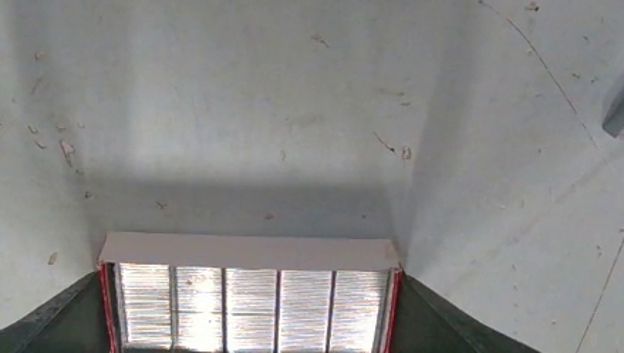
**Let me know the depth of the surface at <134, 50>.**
0.124 meters.

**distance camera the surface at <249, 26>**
0.124 meters.

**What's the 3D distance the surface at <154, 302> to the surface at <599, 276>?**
0.107 meters.

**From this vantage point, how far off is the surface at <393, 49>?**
0.128 meters.

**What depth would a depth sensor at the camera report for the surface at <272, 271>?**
0.138 meters.

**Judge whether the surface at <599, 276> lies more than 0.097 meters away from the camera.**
Yes.

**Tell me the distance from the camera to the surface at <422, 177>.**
0.140 meters.

